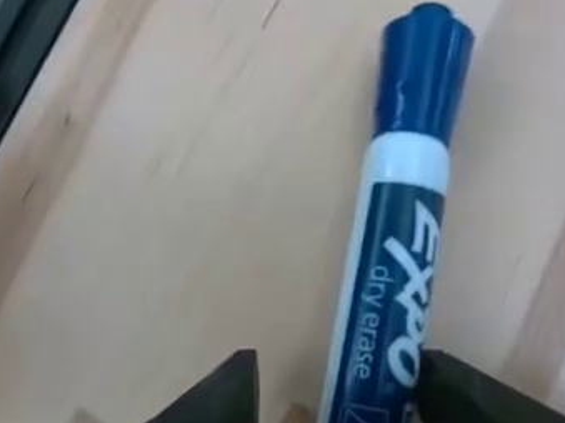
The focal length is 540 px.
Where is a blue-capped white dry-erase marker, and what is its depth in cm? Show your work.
Location: (395, 305)
Edges: (343, 282), (430, 296)
Size in the image = √((430 - 343)² + (296 - 282)²) = 88 px
Physical size ≈ 1.4 cm
Distance from the camera = focal length · physical size / size in the image = 540 · 1.4 / 88 = 8.6 cm
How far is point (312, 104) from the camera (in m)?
0.11
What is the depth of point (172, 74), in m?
0.12
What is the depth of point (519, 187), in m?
0.10
